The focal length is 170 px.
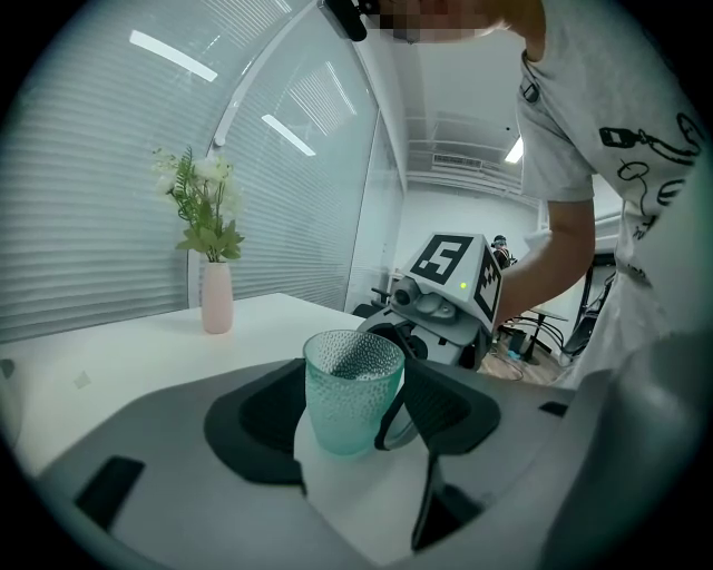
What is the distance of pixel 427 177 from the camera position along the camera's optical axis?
117.03 inches

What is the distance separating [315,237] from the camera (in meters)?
0.86

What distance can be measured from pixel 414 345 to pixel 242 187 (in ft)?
2.03

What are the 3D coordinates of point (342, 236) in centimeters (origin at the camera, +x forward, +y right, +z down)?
(112.9, -9.4, -32.6)

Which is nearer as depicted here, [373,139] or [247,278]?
[247,278]

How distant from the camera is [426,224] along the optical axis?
3.33m

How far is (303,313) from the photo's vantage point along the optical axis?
0.45m

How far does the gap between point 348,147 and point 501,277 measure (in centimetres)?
118.9

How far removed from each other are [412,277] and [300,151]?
0.77 m

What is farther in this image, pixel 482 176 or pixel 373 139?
pixel 482 176

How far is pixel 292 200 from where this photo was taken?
645 millimetres

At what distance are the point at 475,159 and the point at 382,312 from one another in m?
3.67

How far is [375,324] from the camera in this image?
0.620 feet

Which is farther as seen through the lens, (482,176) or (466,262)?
(482,176)

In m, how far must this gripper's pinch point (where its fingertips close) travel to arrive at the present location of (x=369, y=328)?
0.08

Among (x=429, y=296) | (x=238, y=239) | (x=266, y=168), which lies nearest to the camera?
(x=429, y=296)

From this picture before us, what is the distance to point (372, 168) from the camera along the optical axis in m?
1.35

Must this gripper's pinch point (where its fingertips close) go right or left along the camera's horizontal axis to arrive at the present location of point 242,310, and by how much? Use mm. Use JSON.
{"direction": "left", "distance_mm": 296}

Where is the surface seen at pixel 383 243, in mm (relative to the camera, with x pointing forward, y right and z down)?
(2265, 382, -561)

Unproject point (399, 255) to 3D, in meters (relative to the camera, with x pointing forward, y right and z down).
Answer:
(3.451, 0.912, -0.597)

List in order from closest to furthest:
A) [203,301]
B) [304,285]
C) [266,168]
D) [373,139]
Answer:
1. [203,301]
2. [266,168]
3. [304,285]
4. [373,139]

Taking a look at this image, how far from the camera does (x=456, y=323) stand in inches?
4.96

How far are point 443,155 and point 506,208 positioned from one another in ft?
6.34

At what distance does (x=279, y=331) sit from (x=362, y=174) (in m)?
1.32

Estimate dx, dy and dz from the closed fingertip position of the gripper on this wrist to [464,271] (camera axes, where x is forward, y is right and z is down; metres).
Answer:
(0.007, 0.076, -0.063)

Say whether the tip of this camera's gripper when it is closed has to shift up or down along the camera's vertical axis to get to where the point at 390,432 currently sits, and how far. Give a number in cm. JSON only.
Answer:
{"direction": "down", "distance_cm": 4.8}

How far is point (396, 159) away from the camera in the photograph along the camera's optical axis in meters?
2.04
